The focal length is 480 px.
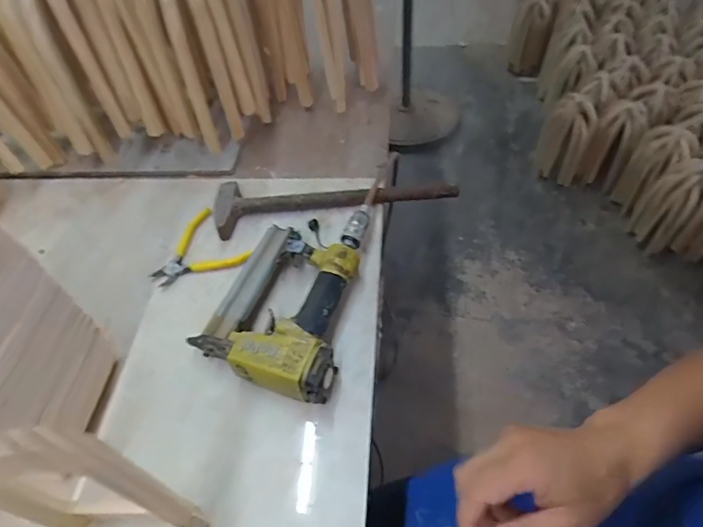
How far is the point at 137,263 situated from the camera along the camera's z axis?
581 millimetres

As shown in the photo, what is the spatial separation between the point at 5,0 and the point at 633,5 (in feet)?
6.63

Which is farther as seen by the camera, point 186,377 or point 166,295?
point 166,295

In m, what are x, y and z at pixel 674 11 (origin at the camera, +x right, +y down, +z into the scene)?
(1.206, -0.940, 1.774)

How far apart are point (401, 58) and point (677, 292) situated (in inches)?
43.54

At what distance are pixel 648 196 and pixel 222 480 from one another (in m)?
1.37

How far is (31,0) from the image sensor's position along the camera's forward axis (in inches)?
22.12

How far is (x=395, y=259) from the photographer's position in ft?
4.80

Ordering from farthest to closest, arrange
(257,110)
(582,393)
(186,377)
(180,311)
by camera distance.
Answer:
(582,393) → (257,110) → (180,311) → (186,377)

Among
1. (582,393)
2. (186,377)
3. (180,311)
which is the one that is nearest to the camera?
(186,377)

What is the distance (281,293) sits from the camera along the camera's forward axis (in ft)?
1.87

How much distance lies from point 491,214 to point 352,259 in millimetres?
1150

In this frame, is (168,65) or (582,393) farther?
(582,393)

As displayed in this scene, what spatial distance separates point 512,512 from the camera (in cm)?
36.8

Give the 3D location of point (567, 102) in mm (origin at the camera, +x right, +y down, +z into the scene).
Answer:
(658, -489, 1448)

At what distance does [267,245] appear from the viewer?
22.14 inches

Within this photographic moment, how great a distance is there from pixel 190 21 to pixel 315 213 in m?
0.28

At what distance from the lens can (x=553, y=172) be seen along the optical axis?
1619 mm

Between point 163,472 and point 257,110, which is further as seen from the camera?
point 257,110

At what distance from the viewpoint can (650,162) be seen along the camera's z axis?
1358mm

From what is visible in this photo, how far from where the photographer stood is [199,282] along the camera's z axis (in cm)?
56.1

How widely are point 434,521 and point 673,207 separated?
46.94 inches

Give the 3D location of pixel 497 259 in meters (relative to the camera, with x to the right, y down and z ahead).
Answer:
(0.446, -0.013, 1.455)
